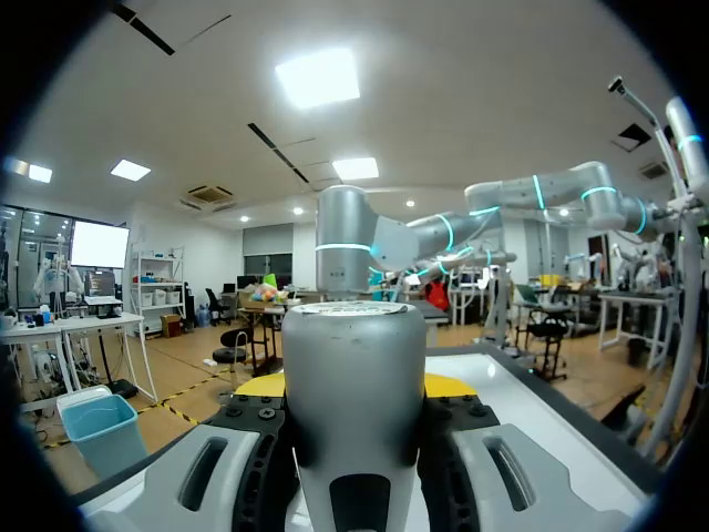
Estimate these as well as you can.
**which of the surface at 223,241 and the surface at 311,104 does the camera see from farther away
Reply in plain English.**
Probably the surface at 223,241.

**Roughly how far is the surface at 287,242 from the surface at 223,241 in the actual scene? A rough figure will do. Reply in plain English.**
approx 170 centimetres

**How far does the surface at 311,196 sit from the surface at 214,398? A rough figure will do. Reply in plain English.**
358 centimetres

